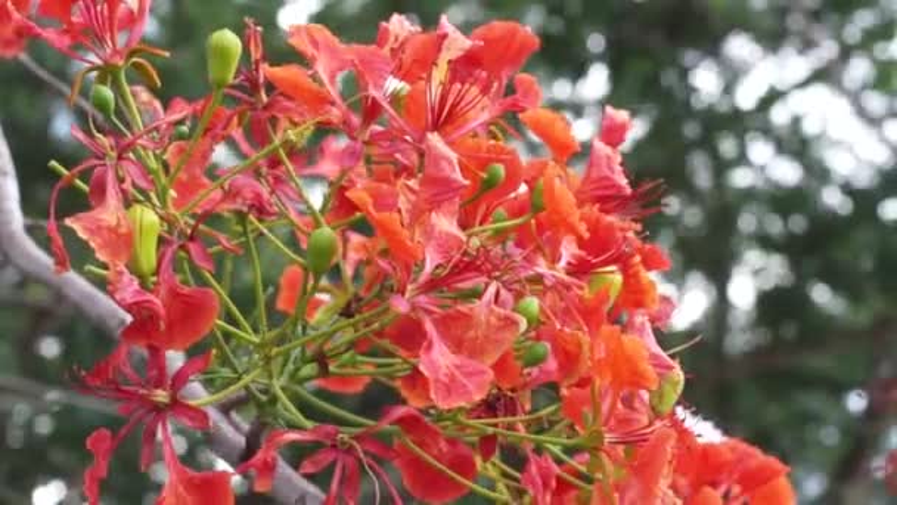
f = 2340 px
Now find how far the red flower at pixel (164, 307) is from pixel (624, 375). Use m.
0.184 m

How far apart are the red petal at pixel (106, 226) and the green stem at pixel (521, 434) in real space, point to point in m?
0.184 m

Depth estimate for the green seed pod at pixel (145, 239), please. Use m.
0.861 m

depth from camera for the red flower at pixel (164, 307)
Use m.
0.851 m

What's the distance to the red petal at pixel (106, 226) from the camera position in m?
0.856 m

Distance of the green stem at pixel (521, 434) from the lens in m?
0.917 m

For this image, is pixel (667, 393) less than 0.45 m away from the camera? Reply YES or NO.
NO

